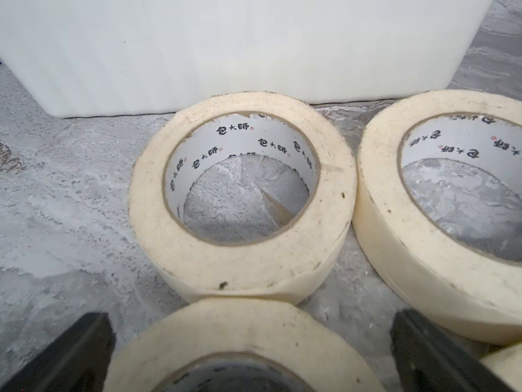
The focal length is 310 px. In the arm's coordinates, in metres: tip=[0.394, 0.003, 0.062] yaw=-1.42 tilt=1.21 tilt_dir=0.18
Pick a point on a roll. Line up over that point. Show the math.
Roll: at (245, 356)
Going straight down, the gripper lands at: (255, 345)
Gap right in the image ≈ -0.003 m
Gap up in the image ≈ -0.003 m
Image right, in the arm's axes = (cos(yaw), sin(yaw)) = (cos(-1.42), sin(-1.42)) = (0.150, -0.989)
Image up, in the arm's axes = (-sin(yaw), cos(yaw)) = (0.989, 0.150)
Move = gap right × image right + gap up × image up = -0.003 × (0.150, -0.989) + (-0.003) × (0.989, 0.150) = (-0.003, 0.003) m
Goal = tip + move = (0.394, 0.003) + (-0.003, 0.003) = (0.391, 0.006) m
Length of the move = √((-0.003)² + 0.003²) = 0.004 m
Lined up before moving (within 0.02 m)? 0.004 < 0.02, so yes
